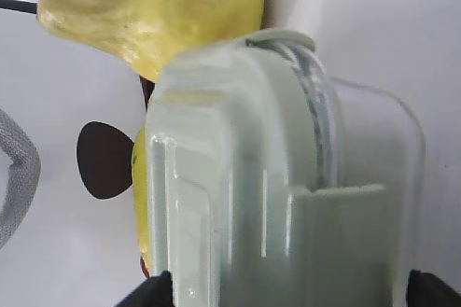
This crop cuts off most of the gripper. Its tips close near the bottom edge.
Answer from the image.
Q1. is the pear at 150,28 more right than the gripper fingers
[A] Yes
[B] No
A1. B

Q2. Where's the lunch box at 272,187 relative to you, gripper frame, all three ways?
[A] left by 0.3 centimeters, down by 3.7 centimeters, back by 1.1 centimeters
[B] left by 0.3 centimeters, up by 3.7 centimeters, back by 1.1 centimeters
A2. B

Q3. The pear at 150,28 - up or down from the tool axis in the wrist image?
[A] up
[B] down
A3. A

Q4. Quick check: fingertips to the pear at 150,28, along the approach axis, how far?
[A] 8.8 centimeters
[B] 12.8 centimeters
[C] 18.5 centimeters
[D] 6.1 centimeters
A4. A

